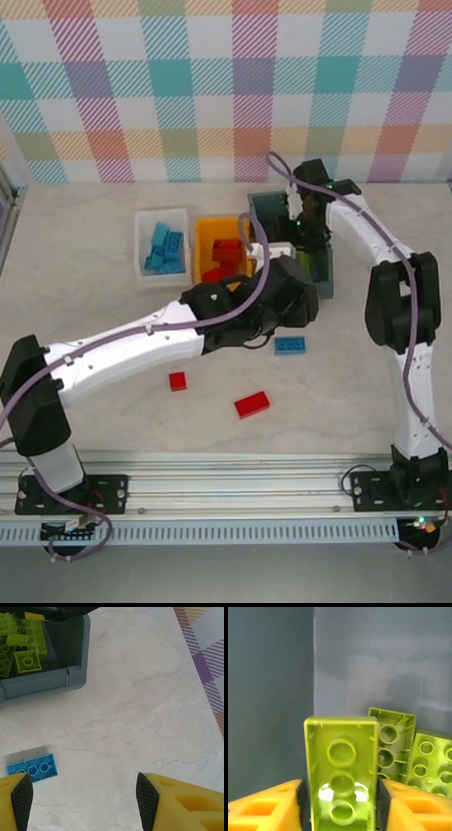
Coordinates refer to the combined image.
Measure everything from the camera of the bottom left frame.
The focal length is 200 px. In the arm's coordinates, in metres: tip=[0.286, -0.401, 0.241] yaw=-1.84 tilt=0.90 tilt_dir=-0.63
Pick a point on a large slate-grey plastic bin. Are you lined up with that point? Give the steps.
Large slate-grey plastic bin: pixel (34, 686)
Spot straight below the gripper: (18, 785)
Offset right in the picture ≈ 0.001 m
Offset up in the picture ≈ 0.125 m
Picture right, in the arm's axes = (cos(yaw), sin(yaw)) = (cos(-1.84), sin(-1.84)) = (-0.266, -0.964)
Picture up, in the arm's axes = (-sin(yaw), cos(yaw)) = (0.964, -0.266)
Move = offset right × picture right + offset up × picture up = 0.001 × (-0.266, -0.964) + 0.125 × (0.964, -0.266) = (0.120, -0.034) m
New position = tip + move = (0.286, -0.401) + (0.120, -0.034) = (0.406, -0.435) m
Length of the move = √(0.120² + (-0.034)²) = 0.125 m
Lined up (within 0.02 m)? 0.125 ≥ 0.02, so no
